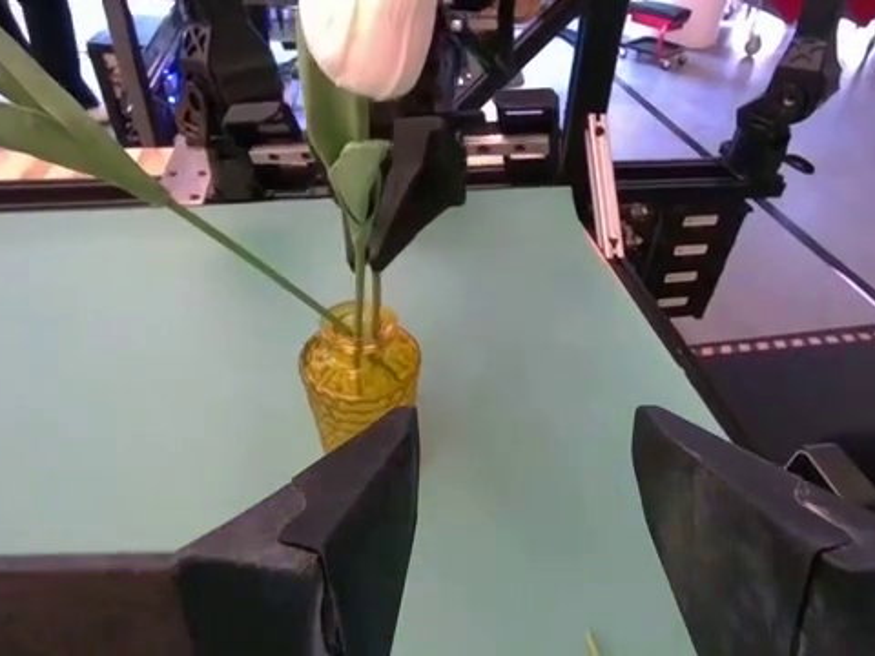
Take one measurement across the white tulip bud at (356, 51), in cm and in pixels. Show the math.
True size ≈ 2.9 cm
Endpoints: (310, 51), (427, 51)
Apparent size = 427 - 310 = 117 px
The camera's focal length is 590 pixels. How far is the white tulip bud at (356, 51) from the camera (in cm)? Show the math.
Depth = focal length · true size / apparent size = 590 · 2.9 / 117 = 14.6 cm
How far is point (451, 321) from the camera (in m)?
0.499
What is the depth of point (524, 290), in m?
0.541
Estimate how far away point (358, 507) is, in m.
0.069
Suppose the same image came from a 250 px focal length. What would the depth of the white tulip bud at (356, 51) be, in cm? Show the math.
Depth = focal length · true size / apparent size = 250 · 2.9 / 117 = 6.2 cm
